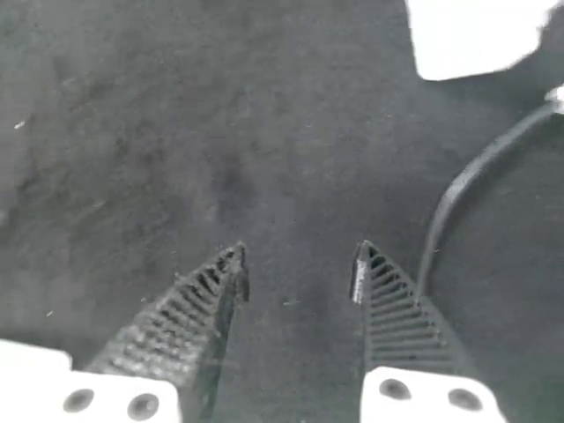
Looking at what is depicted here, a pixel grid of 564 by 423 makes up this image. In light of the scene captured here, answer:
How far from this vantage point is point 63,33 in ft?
0.52

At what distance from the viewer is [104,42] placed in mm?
155

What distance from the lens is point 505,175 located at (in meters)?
0.14

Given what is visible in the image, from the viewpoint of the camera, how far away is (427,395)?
0.07 metres

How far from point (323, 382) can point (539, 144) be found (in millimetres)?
113

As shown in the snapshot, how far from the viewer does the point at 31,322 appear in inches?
6.52

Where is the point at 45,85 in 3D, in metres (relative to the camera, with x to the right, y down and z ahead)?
(-0.092, -0.047, 0.160)

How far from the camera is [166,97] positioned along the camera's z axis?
15.3 cm

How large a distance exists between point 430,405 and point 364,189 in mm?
84

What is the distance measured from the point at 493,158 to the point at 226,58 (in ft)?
0.33

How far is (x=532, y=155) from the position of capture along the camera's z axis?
13.6 centimetres

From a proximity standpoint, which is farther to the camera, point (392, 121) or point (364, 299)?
point (392, 121)

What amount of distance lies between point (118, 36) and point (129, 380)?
12.9cm

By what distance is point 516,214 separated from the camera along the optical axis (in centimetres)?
13.8

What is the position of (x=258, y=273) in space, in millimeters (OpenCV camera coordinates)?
(-7, 26, 152)

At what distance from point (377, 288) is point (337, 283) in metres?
0.04

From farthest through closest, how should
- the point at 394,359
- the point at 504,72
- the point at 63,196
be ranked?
the point at 63,196, the point at 504,72, the point at 394,359

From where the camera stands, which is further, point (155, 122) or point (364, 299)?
point (155, 122)

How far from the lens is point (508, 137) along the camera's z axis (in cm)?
13.7

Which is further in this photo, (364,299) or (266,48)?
(266,48)

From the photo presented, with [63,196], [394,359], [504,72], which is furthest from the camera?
[63,196]

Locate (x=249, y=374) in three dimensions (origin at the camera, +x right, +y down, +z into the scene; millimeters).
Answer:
(-10, 65, 154)

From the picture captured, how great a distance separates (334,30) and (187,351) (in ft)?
0.38
